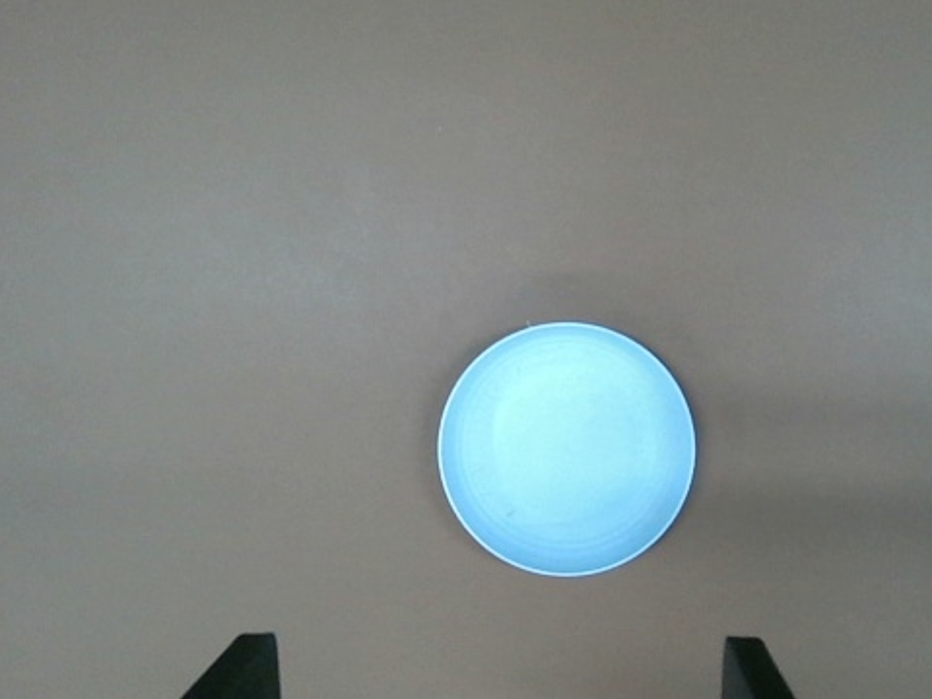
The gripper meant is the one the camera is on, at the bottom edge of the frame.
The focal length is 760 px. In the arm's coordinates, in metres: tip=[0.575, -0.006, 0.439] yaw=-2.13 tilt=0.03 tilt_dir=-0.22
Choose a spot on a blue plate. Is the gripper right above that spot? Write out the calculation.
Blue plate: at (565, 435)
Where the gripper would land: (542, 444)
Offset right in the picture ~ 0.018 m
Offset up in the picture ~ 0.007 m
Picture right, in the arm's axes = (cos(yaw), sin(yaw)) = (cos(-2.13), sin(-2.13)) = (-0.531, -0.848)
Picture up, in the arm's axes = (-sin(yaw), cos(yaw)) = (0.848, -0.531)
Move = offset right * picture right + offset up * picture up = 0.018 * (-0.531, -0.848) + 0.007 * (0.848, -0.531) = (-0.004, -0.019) m
New position = tip + move = (0.575, -0.006) + (-0.004, -0.019) = (0.571, -0.025) m
Length of the move = sqrt((-0.004)**2 + (-0.019)**2) = 0.019 m
Lined up (within 0.02 m)? 0.019 < 0.02, so yes
